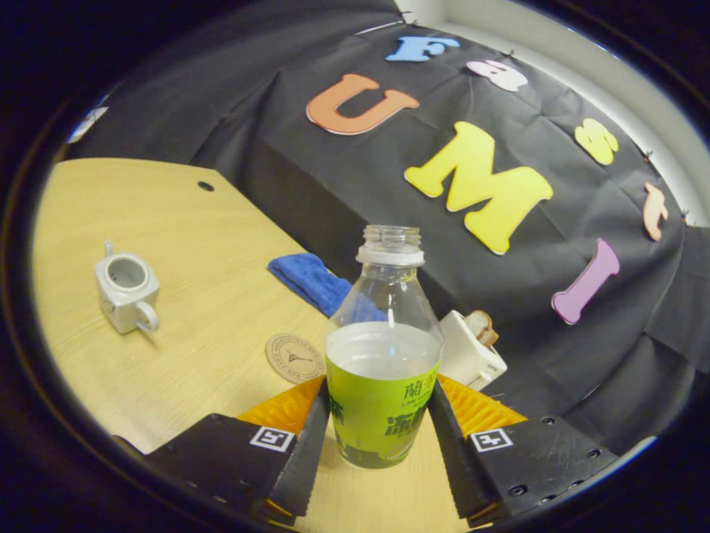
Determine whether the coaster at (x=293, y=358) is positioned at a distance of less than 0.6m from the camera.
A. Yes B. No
A.
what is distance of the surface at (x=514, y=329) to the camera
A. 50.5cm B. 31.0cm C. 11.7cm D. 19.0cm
A.
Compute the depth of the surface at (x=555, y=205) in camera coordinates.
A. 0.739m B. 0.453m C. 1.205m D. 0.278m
B.
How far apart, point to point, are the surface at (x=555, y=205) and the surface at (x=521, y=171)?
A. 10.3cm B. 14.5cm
B.
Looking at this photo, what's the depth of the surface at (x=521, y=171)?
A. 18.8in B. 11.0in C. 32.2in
A.
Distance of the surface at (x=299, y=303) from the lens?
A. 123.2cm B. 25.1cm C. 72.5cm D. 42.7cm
D.
